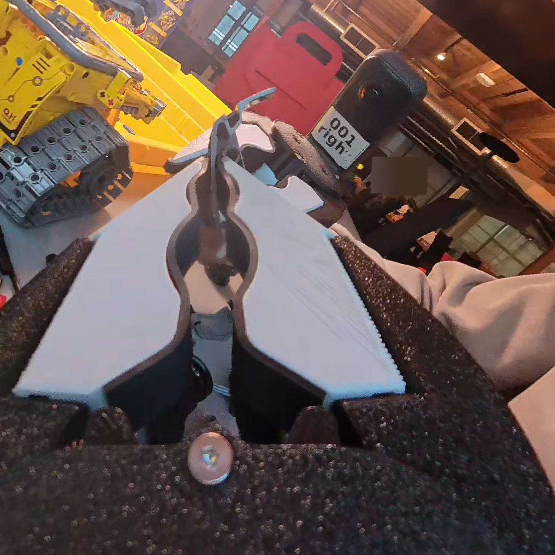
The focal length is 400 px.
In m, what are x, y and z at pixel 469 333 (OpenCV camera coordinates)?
(0.187, 0.047, 0.452)

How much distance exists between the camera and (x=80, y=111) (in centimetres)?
24.4

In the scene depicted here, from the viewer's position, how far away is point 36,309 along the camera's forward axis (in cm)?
7.4

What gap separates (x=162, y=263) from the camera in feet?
0.285

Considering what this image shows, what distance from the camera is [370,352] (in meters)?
0.077

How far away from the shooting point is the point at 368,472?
5.9 cm

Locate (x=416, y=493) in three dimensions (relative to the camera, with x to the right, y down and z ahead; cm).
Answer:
(1.6, 2.5, 5.8)

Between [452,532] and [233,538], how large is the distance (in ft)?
0.082

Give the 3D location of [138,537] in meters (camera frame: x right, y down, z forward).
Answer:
(-0.016, 0.028, 0.050)

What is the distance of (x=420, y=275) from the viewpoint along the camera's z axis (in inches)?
19.84

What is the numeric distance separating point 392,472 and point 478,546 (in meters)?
0.010

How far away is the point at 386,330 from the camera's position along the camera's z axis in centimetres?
8.1

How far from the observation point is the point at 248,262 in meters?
0.098

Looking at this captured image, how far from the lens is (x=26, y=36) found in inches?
8.03

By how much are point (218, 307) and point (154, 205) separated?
270mm
